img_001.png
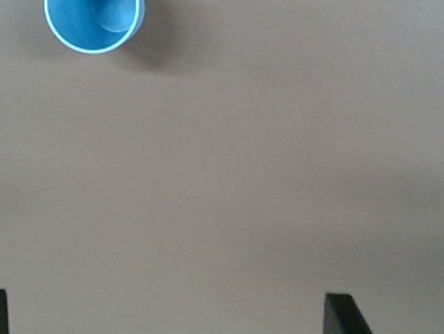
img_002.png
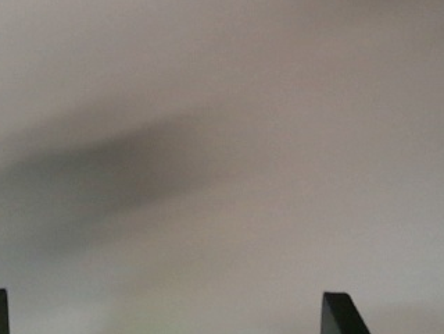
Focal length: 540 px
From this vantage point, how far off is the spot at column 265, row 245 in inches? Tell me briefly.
Somewhere near 23.1 inches.

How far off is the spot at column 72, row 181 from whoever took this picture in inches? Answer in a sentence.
The depth is 23.2 inches.

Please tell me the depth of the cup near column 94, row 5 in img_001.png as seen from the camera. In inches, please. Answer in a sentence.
The cup near column 94, row 5 in img_001.png sits about 20.4 inches away.

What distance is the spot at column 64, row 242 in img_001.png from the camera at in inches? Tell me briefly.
Depth: 23.1 inches.

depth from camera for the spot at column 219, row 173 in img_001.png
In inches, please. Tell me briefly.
About 22.3 inches.

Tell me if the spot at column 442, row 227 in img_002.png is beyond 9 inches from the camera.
yes

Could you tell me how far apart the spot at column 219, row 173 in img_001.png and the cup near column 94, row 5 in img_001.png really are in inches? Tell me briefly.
8.4 inches or so.

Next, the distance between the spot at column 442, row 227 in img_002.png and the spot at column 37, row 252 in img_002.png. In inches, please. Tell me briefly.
Looks like 18.8 inches.

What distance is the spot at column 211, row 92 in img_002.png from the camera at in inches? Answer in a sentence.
The depth is 18.7 inches.

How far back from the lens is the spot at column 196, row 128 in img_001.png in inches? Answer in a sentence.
I'd estimate 21.8 inches.

